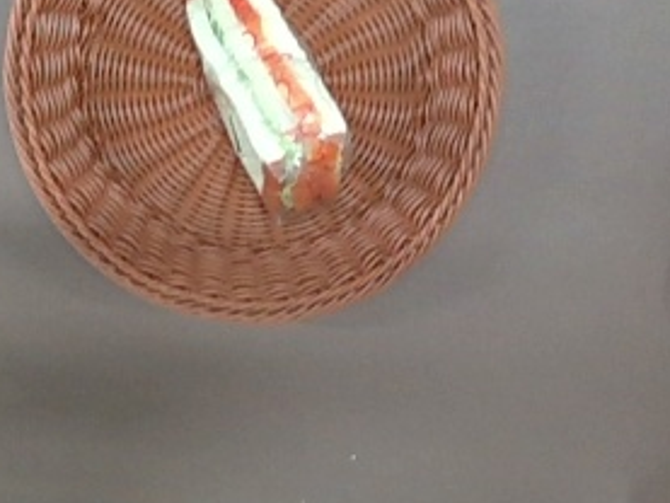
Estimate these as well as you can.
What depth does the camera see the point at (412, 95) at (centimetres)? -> 59.9
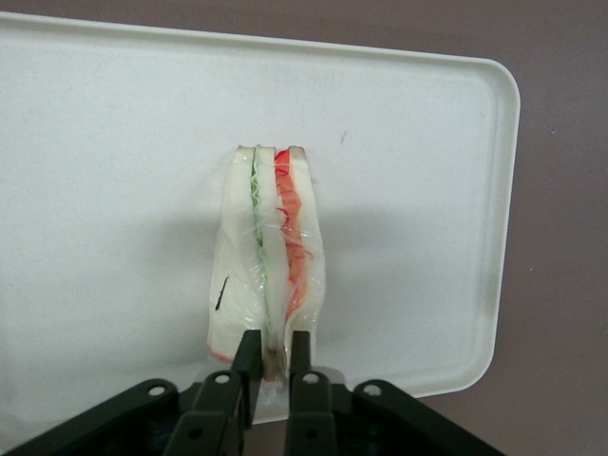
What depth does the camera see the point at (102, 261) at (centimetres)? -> 23.4
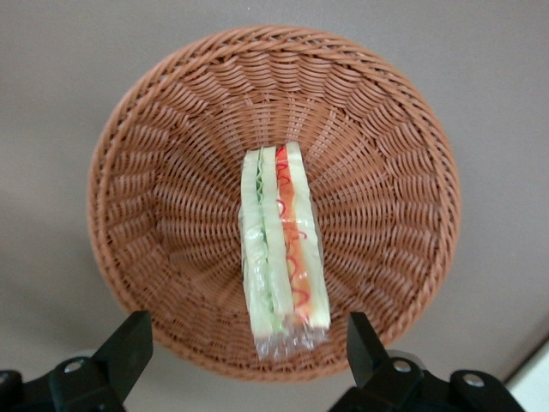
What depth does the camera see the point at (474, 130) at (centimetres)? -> 28.8
